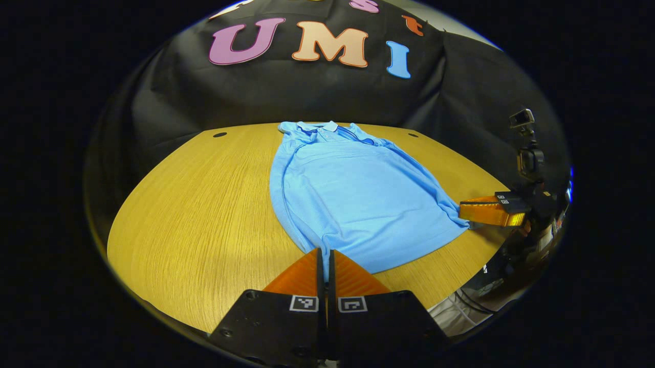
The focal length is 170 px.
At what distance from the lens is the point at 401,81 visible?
584 mm

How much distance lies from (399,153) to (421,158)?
0.097 meters

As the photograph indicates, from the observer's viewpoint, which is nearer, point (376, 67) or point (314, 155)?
point (314, 155)

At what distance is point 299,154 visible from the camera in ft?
1.051

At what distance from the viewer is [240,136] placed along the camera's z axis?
1.423ft

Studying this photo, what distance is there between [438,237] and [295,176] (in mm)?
229

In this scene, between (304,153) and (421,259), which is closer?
(421,259)

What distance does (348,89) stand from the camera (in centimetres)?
57.7

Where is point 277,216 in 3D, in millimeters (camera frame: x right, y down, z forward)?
(-57, 38, 179)

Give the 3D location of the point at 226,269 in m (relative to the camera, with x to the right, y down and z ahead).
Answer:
(-0.093, 0.086, 0.114)

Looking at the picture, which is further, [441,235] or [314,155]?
[314,155]

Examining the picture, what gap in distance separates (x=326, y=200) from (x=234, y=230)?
0.121m

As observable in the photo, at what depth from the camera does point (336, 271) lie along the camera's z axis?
0.103m

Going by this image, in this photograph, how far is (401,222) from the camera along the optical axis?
0.598ft

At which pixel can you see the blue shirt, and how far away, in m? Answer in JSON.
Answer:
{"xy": [358, 200], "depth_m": 0.216}

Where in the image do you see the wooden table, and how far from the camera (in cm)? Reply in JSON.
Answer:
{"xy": [194, 225], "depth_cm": 14.6}

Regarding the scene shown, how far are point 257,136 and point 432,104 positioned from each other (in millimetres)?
922

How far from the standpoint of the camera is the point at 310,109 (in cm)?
60.2

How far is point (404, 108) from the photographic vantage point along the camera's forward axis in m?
0.692
